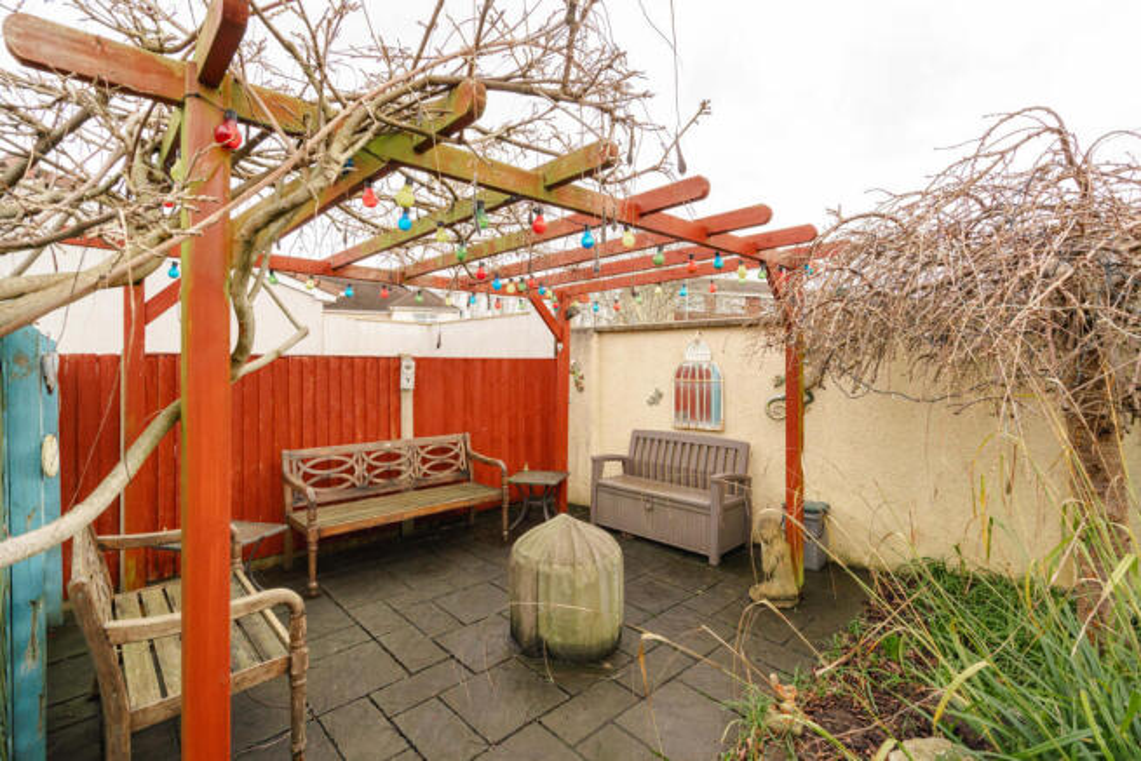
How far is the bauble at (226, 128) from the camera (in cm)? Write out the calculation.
Edge pixels: (228, 110), (229, 150)
Real size ≈ 9.8 cm
Size in the image = sqrt((229 - 228)^2 + (150 - 110)^2) = 40 px
Focal length ≈ 510 px
Distance from the camera = focal length * real size / size in the image = 510 * 9.8 / 40 = 125.0 cm
